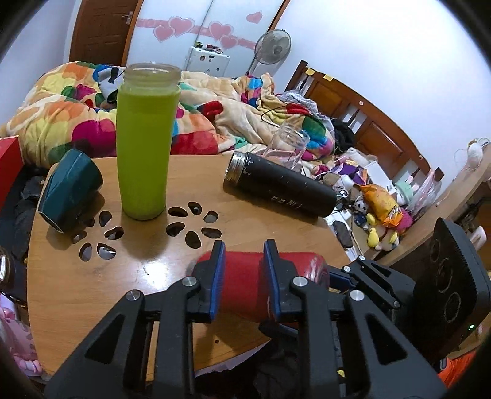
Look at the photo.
(1) Which way, left or right, should the black flask be dragged across the image to reach the tall green bottle?
Options: left | right
Solution: left
(2) compared to the tall green bottle, is the black flask farther from or closer to the camera?
Options: closer | farther
Solution: farther
(3) To get to the red cup in this view, which way must the tall green bottle slide, left or right?
Options: left | right
Solution: right
(4) With respect to the red cup, where is the black flask in depth from the camera: closer or farther?
Options: closer | farther
Solution: farther
(5) Looking at the gripper camera image, is the black flask wider than 5 centimeters?
Options: No | Yes
Solution: Yes
